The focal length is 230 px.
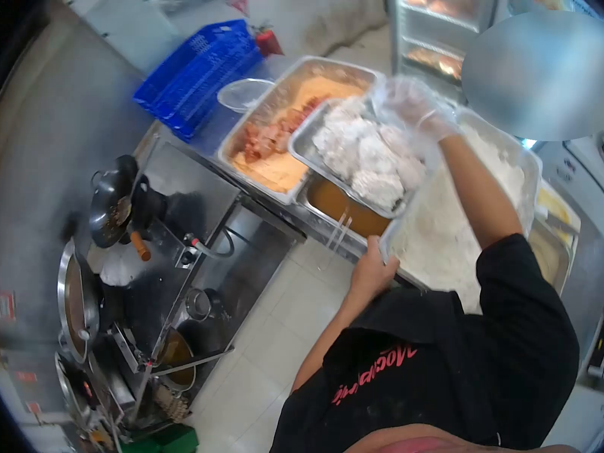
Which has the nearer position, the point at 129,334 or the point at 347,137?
the point at 347,137

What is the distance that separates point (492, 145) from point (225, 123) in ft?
3.380

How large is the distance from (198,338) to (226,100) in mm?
1478

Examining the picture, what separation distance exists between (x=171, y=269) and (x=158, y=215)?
8.87 inches

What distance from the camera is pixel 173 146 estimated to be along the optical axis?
1.037 meters

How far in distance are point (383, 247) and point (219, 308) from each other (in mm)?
1365

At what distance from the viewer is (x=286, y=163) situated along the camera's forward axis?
0.704 meters

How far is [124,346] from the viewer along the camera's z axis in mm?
710

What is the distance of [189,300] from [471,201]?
1.701m

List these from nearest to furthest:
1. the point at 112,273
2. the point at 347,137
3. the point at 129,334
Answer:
the point at 347,137, the point at 129,334, the point at 112,273

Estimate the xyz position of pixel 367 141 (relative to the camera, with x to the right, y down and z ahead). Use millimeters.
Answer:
(143, -189, 475)

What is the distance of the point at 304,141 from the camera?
0.549 meters

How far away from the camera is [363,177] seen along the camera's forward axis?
478 millimetres

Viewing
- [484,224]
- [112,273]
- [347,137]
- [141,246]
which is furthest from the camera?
[112,273]

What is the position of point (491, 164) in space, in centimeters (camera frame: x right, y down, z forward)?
(59.0, -20.3, 52.6)

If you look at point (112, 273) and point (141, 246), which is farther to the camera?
point (112, 273)

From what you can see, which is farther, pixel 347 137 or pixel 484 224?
pixel 347 137

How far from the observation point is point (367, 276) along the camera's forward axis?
1.429ft

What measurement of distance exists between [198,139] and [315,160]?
2.353 feet

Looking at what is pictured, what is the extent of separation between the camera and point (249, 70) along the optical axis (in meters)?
0.955

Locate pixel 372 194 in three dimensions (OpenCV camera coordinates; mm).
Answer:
(150, -68, 478)

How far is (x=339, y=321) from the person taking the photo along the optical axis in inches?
16.33

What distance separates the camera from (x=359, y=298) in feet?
1.401
